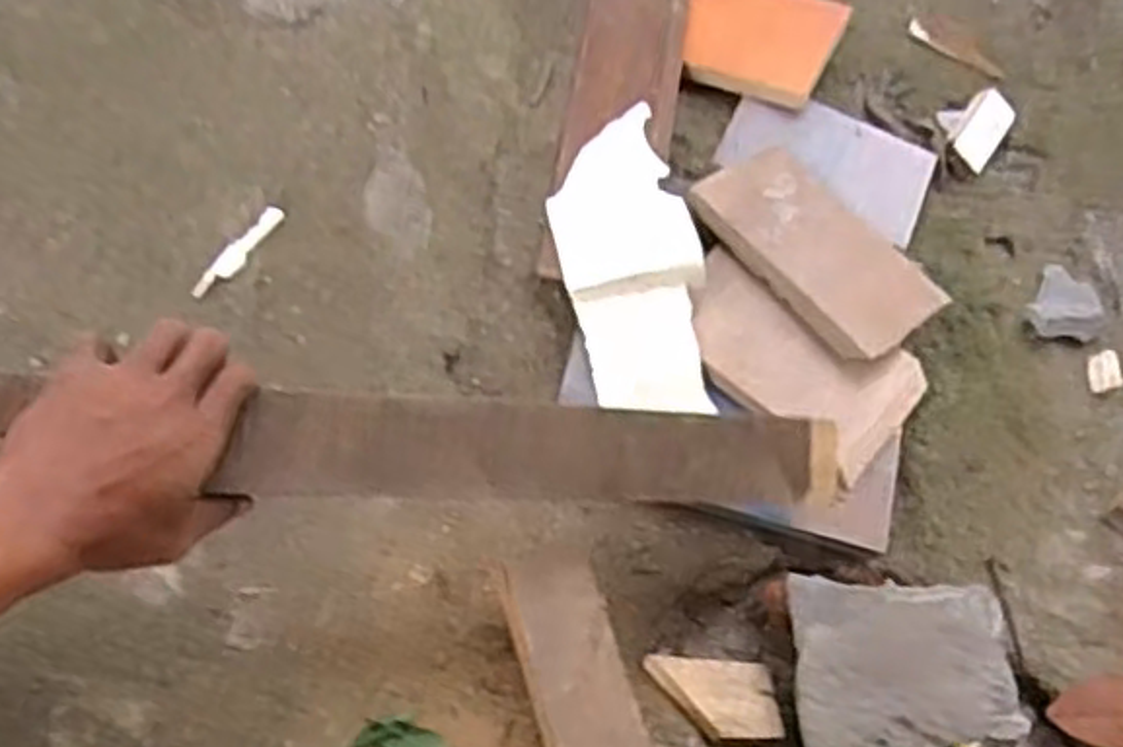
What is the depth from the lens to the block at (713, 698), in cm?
79.1
